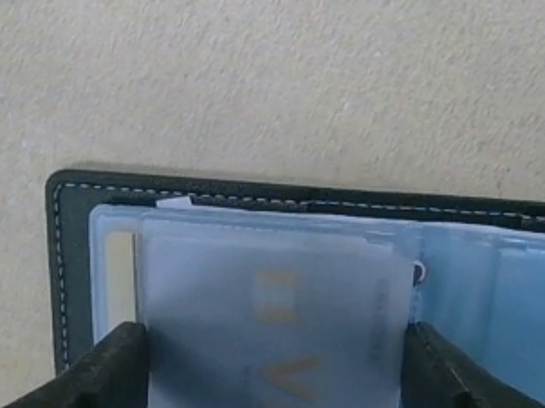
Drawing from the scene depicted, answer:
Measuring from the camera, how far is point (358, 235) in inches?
5.48

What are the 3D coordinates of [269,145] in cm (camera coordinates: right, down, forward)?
(0.0, -1.2, 15.0)

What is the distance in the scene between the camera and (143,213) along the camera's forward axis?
0.501ft

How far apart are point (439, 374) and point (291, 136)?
58 mm

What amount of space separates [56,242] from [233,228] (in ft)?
0.146

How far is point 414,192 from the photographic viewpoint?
14.6 centimetres

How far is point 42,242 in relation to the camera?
0.540 ft

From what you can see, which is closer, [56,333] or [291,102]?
[291,102]

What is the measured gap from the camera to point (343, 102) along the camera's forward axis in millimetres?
145

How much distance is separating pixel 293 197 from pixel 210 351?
3.7 centimetres

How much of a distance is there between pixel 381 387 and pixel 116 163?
2.94 inches

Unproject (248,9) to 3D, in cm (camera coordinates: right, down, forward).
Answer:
(-0.5, -3.8, 14.4)

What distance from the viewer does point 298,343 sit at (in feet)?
0.476

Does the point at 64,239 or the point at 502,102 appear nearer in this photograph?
the point at 502,102

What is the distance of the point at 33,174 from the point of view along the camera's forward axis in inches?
6.34

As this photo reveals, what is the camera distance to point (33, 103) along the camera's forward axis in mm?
157

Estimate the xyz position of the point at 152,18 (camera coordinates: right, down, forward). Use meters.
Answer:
(-0.024, -0.037, 0.148)

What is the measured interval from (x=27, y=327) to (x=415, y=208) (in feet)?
0.318

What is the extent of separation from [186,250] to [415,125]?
0.172ft

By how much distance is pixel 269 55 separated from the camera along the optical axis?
0.145 m
